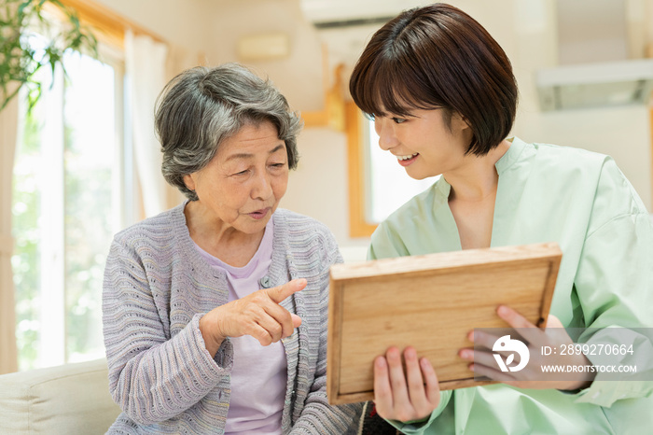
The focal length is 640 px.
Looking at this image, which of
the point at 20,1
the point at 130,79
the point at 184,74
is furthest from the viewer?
the point at 130,79

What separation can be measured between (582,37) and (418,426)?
3415 millimetres

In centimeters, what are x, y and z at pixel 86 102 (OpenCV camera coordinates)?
(-143, -69, 384)

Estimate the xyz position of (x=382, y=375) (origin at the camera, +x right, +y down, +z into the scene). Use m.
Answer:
(0.08, 0.22, 0.90)

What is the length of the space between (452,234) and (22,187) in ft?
9.06

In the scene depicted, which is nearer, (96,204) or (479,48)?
(479,48)

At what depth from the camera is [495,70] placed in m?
1.15

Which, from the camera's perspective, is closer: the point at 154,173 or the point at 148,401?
the point at 148,401

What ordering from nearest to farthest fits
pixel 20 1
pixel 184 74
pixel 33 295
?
pixel 184 74
pixel 20 1
pixel 33 295

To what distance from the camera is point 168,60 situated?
14.7ft

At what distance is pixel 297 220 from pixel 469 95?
1.79 feet

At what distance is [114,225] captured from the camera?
13.5 feet

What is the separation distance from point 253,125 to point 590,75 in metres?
2.57

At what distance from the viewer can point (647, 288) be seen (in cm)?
104

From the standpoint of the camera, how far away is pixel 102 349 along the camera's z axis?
12.8 feet

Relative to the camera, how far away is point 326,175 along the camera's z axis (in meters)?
4.86

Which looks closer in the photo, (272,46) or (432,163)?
(432,163)

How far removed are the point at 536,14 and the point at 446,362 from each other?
3485 mm

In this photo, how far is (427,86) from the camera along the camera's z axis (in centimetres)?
112

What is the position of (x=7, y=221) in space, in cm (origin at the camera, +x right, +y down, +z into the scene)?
(-142, 2, 286)

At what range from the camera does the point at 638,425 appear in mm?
1067

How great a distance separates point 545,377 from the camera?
93cm

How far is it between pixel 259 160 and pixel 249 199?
8 centimetres
